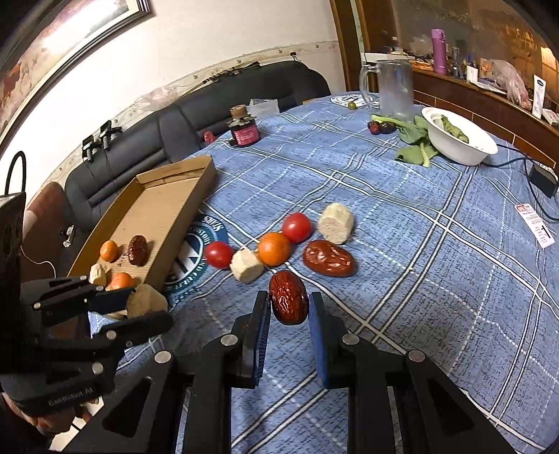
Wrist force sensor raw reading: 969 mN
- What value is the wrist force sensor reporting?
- The wrist force sensor is reporting 969 mN.
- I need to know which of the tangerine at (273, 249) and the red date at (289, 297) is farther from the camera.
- The tangerine.
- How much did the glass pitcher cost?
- Can't tell from the photo.
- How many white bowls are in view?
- One
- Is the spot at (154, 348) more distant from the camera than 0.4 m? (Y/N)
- N.
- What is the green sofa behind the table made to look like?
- The sofa is black, not green; it looks like leather.
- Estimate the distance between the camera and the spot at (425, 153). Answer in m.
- 0.295 m.
